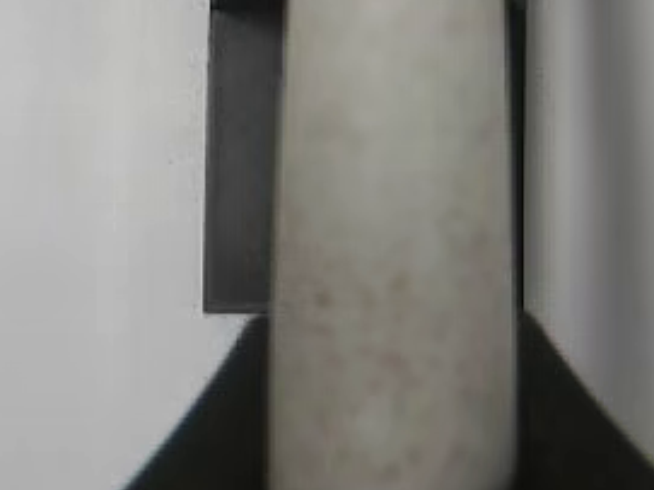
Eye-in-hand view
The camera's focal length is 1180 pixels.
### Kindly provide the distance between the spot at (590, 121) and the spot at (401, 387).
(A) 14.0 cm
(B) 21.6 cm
B

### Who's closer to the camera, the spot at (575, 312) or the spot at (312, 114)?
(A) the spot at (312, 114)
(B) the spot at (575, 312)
A

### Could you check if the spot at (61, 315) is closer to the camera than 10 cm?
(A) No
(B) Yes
A

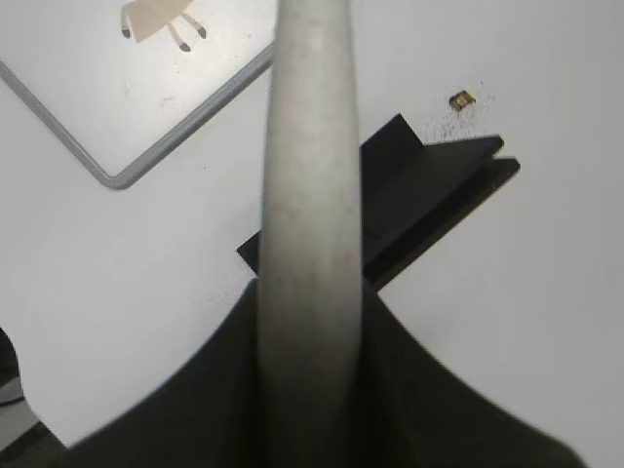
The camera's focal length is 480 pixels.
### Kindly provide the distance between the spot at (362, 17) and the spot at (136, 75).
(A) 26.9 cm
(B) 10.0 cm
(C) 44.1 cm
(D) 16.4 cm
D

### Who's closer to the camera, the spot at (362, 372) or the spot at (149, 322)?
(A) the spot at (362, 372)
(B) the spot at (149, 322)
A

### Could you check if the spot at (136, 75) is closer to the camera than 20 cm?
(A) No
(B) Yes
A

